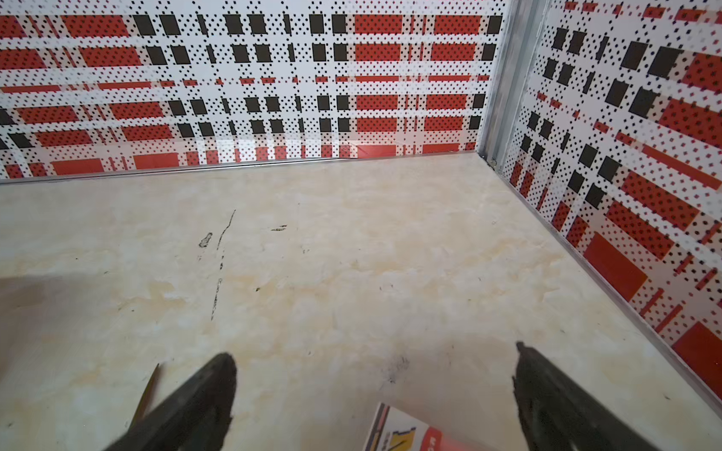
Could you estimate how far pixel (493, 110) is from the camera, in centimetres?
Estimated at 44.4 centimetres.

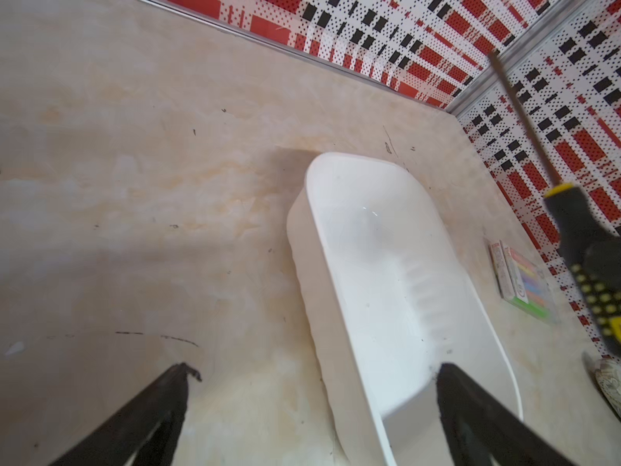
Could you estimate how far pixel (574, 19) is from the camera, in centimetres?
Estimated at 54.1 centimetres.

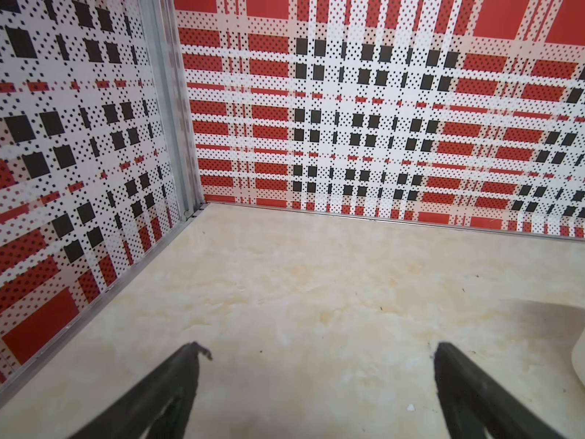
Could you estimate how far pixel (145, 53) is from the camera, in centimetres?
Estimated at 40.2 centimetres.

